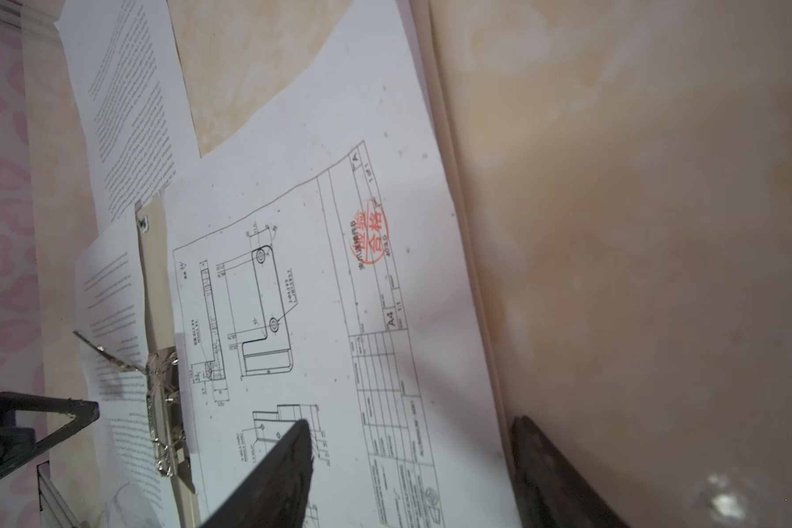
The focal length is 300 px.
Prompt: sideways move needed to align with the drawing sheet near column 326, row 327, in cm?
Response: left 3.7

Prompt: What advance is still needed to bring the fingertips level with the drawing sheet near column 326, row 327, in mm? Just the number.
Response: 49

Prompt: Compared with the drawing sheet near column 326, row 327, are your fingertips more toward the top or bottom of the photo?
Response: bottom

